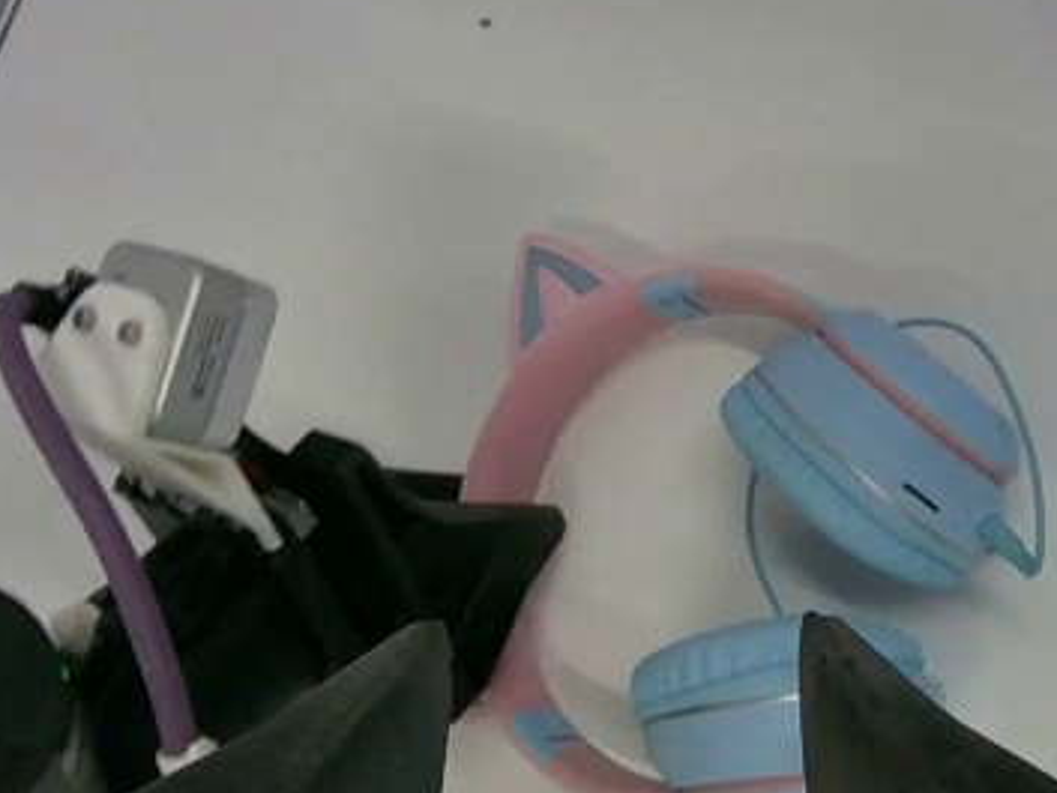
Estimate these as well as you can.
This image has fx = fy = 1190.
To bring the round ear cup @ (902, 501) into the middle of the view after focusing on the pointed triangular cat ear, should I tell the operator to pan left or right?
right
If the round ear cup had to be moved to sit on the centre marker, should it go left or right?
left
